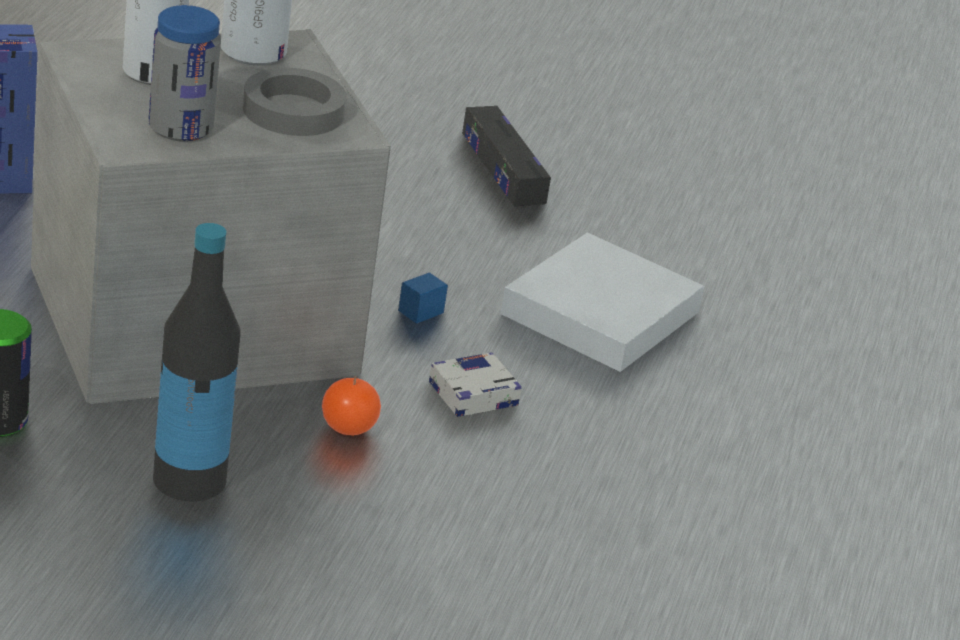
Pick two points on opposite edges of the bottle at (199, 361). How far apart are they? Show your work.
True size ≈ 7.4 cm
Edge pixels: (162, 359), (237, 365)
Apparent size = √((237 − 162)² + (365 − 359)²) = 75 px
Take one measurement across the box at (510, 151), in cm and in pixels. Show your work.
True size ≈ 5.7 cm
Edge pixels: (488, 168), (524, 142)
Apparent size = √((524 − 488)² + (168 − 142)²) = 44 px
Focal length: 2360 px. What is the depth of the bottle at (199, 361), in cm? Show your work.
Distance = focal length × true size / apparent size = 2360 × 7.4 / 75 = 232.9 cm
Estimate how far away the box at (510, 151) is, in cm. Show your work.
Distance = focal length × true size / apparent size = 2360 × 5.7 / 44 = 305.7 cm
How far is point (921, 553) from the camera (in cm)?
251.3
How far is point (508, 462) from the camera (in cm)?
255.1
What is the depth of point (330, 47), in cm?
333.7
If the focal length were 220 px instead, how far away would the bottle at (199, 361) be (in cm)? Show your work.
Distance = focal length × true size / apparent size = 220 × 7.4 / 75 = 21.7 cm
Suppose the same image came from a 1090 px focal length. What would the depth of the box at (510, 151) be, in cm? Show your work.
Distance = focal length × true size / apparent size = 1090 × 5.7 / 44 = 141.2 cm
